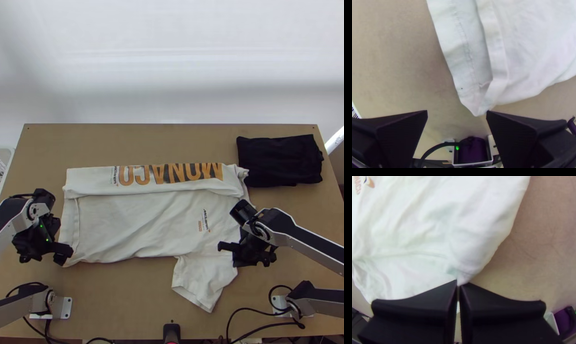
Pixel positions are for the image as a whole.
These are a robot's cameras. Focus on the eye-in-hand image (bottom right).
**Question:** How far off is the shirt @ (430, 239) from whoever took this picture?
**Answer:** About 10.3 cm from the camera.

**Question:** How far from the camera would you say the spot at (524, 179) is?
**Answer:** Close to 6.5 cm.

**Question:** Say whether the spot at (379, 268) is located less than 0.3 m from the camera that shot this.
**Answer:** yep

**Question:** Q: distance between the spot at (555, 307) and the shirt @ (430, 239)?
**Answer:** 18.9 cm

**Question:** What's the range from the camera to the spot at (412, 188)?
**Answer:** The depth is 8.2 cm.

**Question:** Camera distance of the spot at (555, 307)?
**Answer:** The depth is 13.7 cm.

